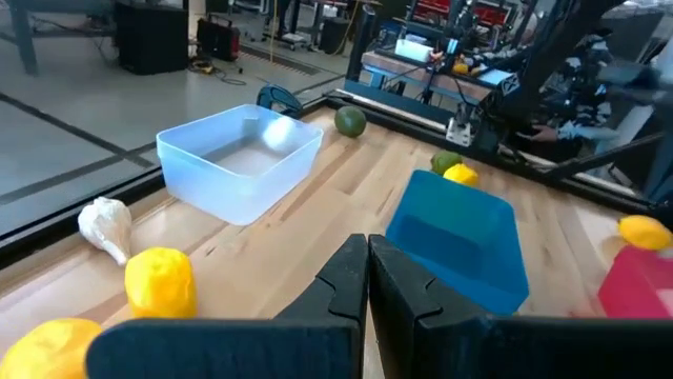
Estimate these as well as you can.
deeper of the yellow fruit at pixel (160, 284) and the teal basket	teal basket
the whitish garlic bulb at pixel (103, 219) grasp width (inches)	1.8
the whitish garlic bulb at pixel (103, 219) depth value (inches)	11.3
